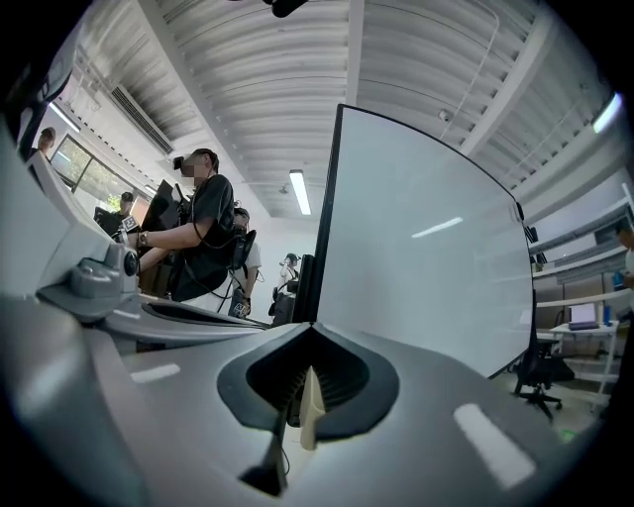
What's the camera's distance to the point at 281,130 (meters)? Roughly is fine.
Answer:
1.61 m.
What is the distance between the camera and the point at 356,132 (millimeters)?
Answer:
376 mm.
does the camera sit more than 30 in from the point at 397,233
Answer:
No.
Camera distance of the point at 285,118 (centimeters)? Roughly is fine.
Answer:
144 cm.
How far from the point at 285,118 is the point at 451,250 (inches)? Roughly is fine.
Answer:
82 in.
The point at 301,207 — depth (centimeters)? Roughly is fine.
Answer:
256 cm.
